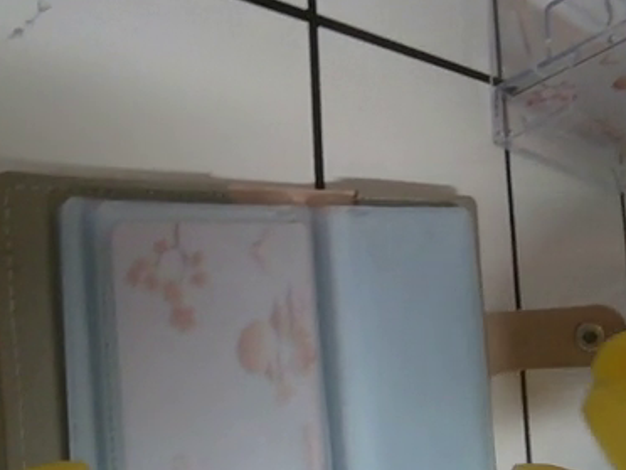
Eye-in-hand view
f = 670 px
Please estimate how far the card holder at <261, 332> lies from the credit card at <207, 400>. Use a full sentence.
Measured point to point, the card holder at <261, 332> and the credit card at <207, 400> are 2.1 cm apart.
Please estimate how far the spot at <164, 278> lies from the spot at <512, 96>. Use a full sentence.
Measured point to point, the spot at <164, 278> and the spot at <512, 96> are 17.1 cm apart.
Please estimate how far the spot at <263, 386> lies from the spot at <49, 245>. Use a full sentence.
Measured point to point, the spot at <263, 386> and the spot at <49, 245> are 6.0 cm apart.
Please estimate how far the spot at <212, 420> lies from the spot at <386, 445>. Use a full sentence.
Measured point to point, the spot at <212, 420> and the spot at <386, 445> are 5.9 cm apart.
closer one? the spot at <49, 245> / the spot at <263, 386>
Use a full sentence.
Out of the spot at <49, 245> and the spot at <263, 386>, closest to the camera is the spot at <49, 245>.
